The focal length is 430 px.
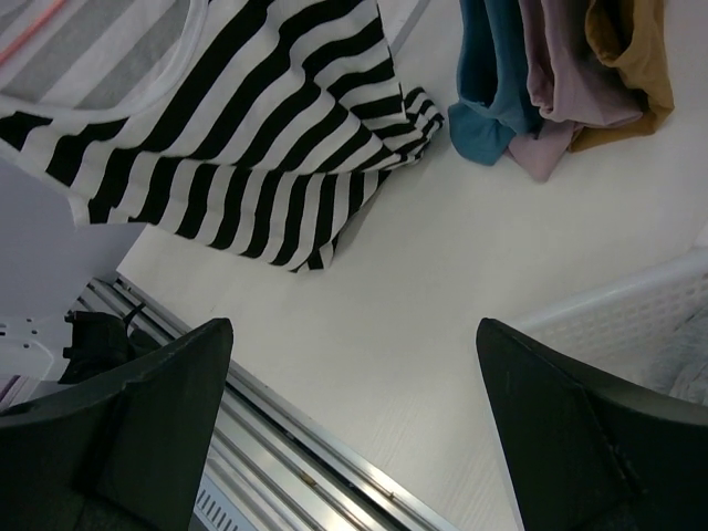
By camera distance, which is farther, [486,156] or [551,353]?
[486,156]

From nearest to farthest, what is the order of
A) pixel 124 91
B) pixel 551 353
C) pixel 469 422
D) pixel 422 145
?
pixel 551 353, pixel 124 91, pixel 469 422, pixel 422 145

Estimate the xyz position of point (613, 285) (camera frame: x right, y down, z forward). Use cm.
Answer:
(18.9, 1.2, 31.8)

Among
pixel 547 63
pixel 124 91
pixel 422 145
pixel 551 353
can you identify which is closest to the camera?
pixel 551 353

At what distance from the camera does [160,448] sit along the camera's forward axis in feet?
0.316

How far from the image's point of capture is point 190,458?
113 millimetres

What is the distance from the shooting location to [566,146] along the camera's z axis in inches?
18.94

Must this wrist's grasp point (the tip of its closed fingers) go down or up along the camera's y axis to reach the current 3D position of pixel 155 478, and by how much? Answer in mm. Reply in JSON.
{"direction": "down", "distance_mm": 26}

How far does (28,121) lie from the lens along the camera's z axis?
1.022 feet

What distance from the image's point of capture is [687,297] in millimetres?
319

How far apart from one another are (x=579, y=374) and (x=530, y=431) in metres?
0.022

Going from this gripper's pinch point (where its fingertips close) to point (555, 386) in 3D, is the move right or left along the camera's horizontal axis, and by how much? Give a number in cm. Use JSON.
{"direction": "right", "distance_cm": 4.4}

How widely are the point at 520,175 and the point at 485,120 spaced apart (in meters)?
0.091

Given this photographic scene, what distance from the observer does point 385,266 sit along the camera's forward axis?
21.43 inches

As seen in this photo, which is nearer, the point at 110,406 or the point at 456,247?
the point at 110,406

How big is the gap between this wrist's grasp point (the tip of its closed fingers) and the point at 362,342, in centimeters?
37.1

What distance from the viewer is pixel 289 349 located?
55.6 centimetres

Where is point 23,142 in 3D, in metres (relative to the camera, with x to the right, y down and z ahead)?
(-0.249, -0.095, 0.318)

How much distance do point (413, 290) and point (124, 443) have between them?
44.5 cm

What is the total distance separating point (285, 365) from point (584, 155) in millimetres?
433

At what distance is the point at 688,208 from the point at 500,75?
0.748 ft

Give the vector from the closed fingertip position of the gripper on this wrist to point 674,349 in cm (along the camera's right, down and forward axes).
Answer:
(23.5, 3.9, 16.7)

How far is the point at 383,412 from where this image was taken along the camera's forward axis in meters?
0.468

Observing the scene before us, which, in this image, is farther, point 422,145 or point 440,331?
point 422,145

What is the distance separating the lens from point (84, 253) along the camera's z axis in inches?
31.24

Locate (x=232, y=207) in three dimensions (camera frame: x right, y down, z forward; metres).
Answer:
(-0.134, -0.067, 0.463)

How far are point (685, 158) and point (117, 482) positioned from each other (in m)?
0.546
